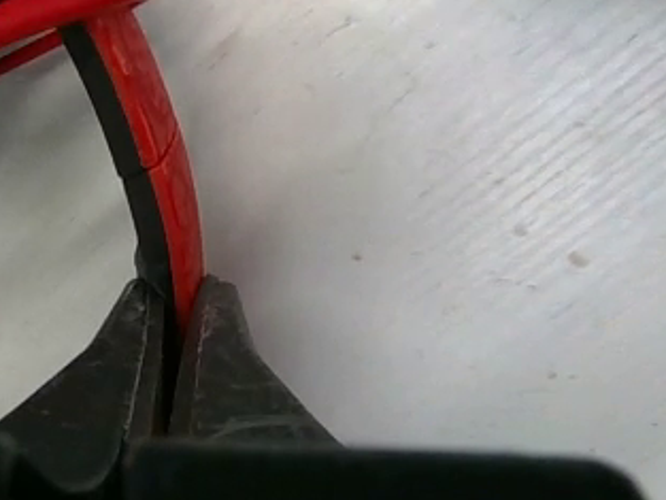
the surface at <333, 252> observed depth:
169 millimeters
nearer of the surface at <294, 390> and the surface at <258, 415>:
The surface at <258, 415>
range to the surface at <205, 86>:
161 millimeters
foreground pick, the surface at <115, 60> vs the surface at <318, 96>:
The surface at <115, 60>
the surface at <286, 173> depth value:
166 millimeters
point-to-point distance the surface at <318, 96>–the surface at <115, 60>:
53 millimeters
